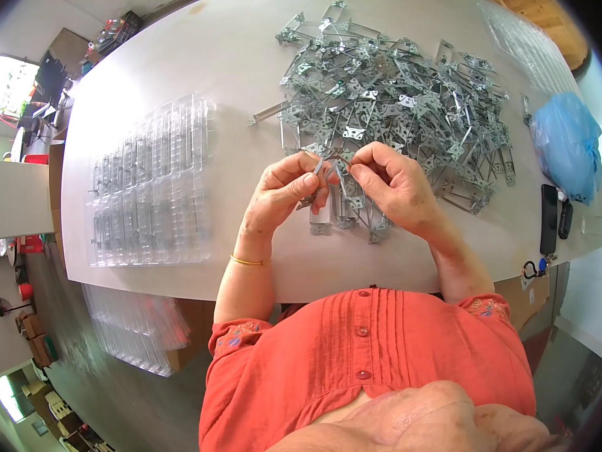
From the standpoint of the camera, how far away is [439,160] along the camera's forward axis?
0.326 meters

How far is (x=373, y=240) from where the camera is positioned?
14.24 inches

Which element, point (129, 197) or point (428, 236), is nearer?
point (428, 236)

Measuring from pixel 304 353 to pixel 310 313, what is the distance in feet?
0.193

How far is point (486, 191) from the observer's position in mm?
317

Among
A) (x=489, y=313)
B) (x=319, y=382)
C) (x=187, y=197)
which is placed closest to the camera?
(x=319, y=382)

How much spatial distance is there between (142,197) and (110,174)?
149 mm

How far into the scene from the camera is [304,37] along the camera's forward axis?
1.239 feet

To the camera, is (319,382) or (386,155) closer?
(319,382)

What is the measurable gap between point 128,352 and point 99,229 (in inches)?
19.55

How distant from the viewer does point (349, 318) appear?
0.264m

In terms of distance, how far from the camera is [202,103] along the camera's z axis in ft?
1.267

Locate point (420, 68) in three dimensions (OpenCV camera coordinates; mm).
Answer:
(243, -312, 333)

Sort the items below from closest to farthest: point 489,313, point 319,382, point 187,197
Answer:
1. point 319,382
2. point 489,313
3. point 187,197

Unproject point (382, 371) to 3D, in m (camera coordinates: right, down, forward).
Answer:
(0.088, 0.152, 0.197)

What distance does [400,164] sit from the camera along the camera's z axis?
0.234 meters

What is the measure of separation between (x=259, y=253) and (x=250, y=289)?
0.066 metres

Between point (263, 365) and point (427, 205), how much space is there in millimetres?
273

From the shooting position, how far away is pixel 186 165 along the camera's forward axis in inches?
15.67

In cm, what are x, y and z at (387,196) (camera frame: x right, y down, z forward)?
(9.7, -3.4, 24.5)

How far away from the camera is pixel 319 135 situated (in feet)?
1.163

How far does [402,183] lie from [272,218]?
0.170 m
